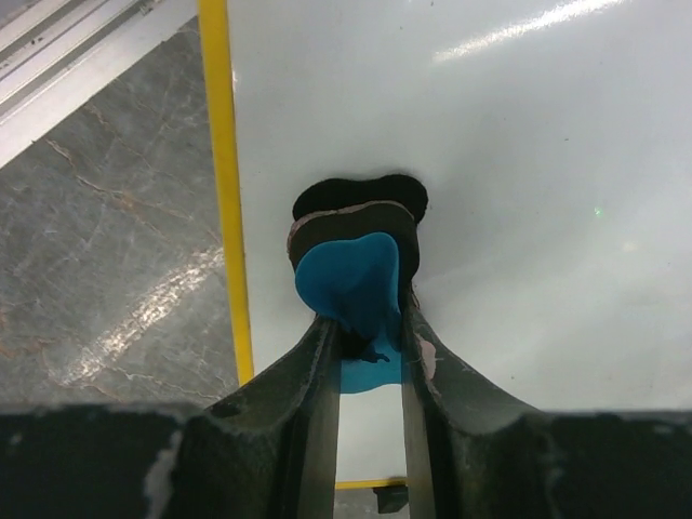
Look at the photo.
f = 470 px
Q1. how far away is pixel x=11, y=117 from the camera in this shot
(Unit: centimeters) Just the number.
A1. 27.3

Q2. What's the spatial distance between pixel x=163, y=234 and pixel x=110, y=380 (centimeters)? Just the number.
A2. 8.6

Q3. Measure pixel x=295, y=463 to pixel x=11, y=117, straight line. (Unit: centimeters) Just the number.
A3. 29.3

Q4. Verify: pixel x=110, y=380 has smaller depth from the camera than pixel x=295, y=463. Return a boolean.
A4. False

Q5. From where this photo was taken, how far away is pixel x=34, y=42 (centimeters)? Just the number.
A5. 29.0

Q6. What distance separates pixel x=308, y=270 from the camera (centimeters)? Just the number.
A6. 12.3

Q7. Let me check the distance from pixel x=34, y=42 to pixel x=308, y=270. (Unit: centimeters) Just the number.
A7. 27.6

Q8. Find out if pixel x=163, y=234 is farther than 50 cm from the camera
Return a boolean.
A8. False

